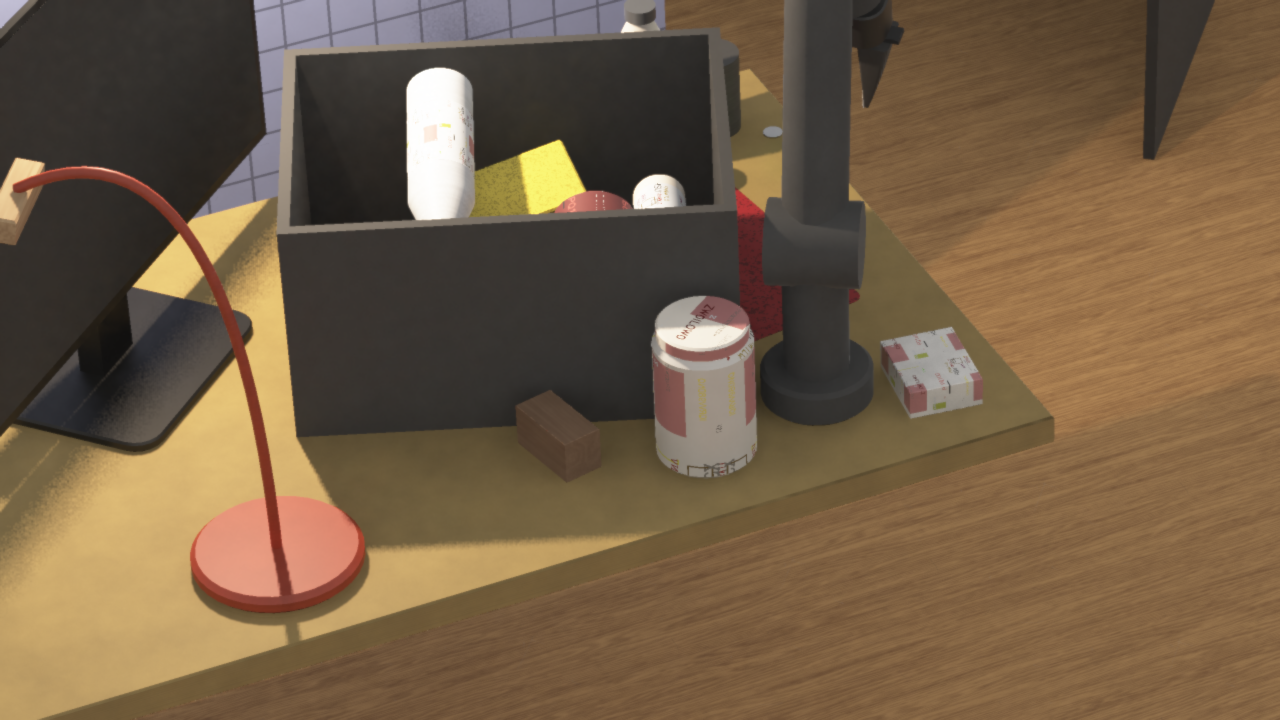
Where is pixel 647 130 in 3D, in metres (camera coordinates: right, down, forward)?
(0.007, -0.213, 4.526)

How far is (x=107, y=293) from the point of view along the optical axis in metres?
4.376

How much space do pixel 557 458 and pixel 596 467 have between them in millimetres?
39

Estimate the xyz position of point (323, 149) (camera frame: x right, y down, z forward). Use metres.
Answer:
(-0.293, -0.195, 4.524)

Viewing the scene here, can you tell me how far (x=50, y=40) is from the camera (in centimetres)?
417.5

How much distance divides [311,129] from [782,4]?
173.2 cm

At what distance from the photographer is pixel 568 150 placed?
14.880ft

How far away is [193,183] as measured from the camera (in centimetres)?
449.2

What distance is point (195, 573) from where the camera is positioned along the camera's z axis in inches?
164.68

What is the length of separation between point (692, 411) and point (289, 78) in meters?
0.510

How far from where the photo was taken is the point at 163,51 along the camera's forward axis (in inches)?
172.39

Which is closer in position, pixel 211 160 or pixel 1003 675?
pixel 211 160

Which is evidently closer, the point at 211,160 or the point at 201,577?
the point at 201,577

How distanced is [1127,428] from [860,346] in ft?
3.576

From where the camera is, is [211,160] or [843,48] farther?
[211,160]

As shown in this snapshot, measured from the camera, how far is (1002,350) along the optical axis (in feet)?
18.170

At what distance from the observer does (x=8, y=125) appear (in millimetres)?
4136
